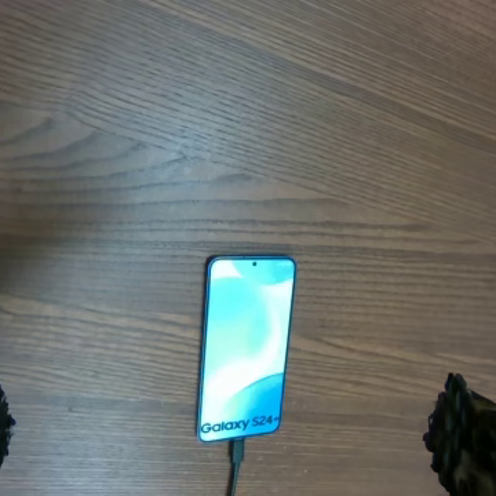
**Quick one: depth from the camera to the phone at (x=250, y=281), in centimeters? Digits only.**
35.7

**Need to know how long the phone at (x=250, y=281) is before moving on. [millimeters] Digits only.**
157

